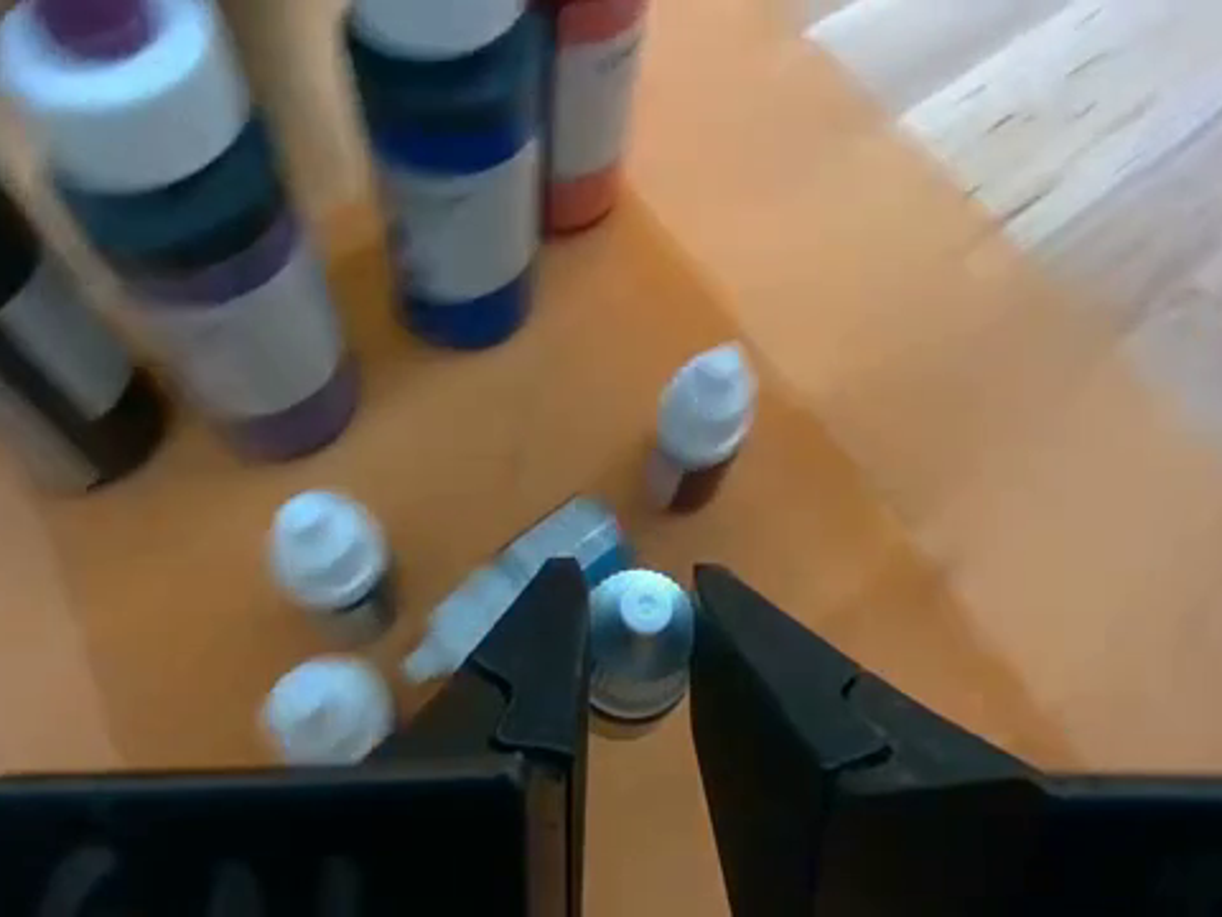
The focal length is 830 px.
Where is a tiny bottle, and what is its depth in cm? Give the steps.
Position in the image: (709, 403)
Opposite edges: (660, 419), (745, 436)
Size in pixels = sqrt((745 - 660)**2 + (436 - 419)**2) = 87 px
Real size ~ 1.6 cm
Distance from the camera = focal length * real size / size in pixels = 830 * 1.6 / 87 = 15.3 cm
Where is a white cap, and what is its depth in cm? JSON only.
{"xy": [136, 118], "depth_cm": 10.6}
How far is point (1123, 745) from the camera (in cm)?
17.3
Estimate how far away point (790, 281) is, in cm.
21.9
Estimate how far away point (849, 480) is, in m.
0.193
